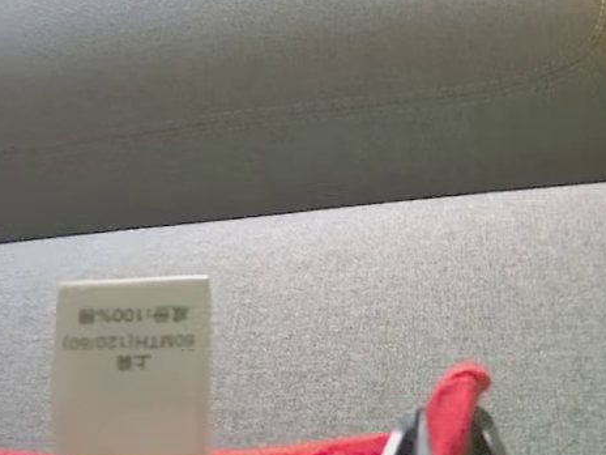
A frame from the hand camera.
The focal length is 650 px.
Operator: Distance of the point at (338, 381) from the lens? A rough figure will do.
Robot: The camera is 20 centimeters from the point at (338, 381).
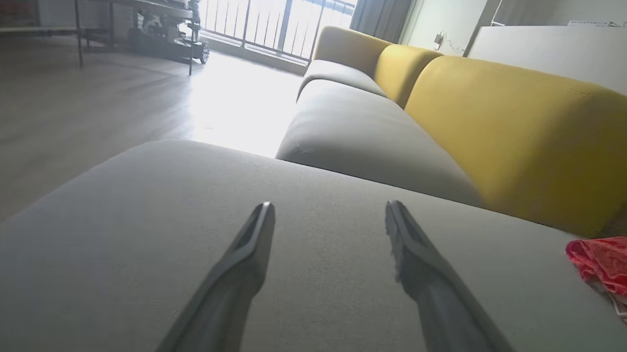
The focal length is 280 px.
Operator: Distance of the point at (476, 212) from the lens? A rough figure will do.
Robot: The camera is 50 centimeters from the point at (476, 212).
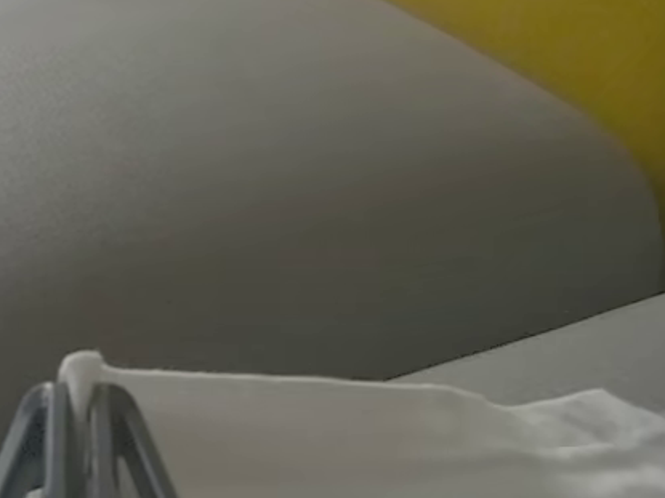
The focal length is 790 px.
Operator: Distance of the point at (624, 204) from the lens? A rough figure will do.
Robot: The camera is 59 centimeters from the point at (624, 204).
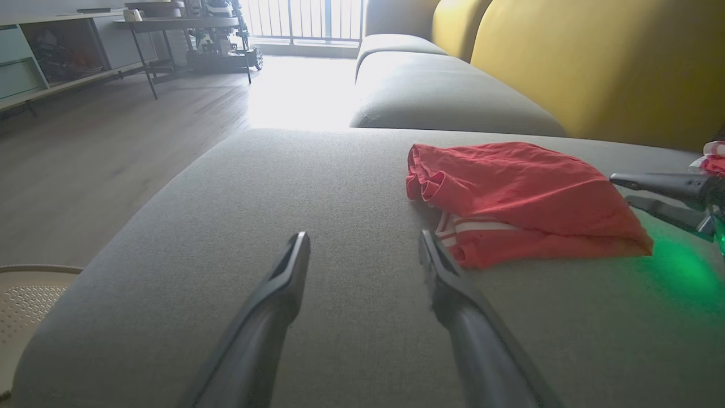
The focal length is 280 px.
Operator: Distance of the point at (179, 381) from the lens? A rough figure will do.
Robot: The camera is 18 centimeters from the point at (179, 381).
